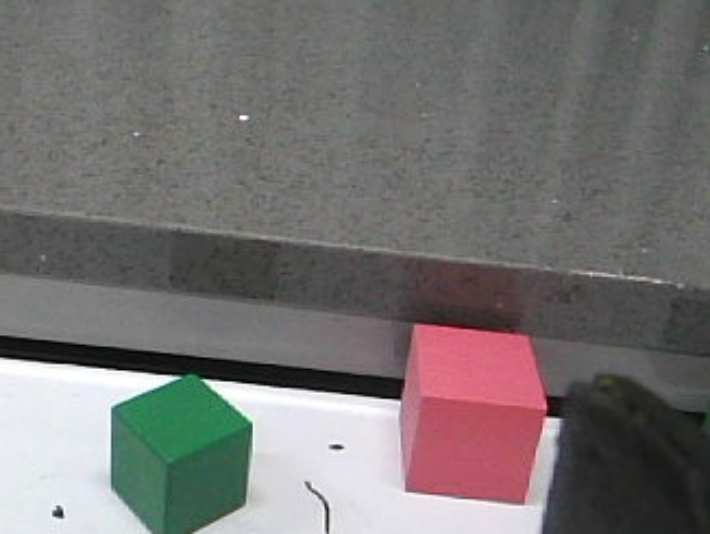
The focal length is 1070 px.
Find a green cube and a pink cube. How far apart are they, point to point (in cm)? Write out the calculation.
Green cube: pixel (179, 443), depth ≈ 47.8 cm
Pink cube: pixel (473, 391), depth ≈ 51.0 cm
Offset across the image ≈ 13.9 cm
Depth offset = 51.0 − 47.8 = 3.2 cm
Distance = √(offset across the image² + depth offset²) = √(13.9² + 3.2²) = 14.3 cm
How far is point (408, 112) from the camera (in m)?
0.721
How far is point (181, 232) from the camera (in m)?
0.559
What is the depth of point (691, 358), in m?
0.568
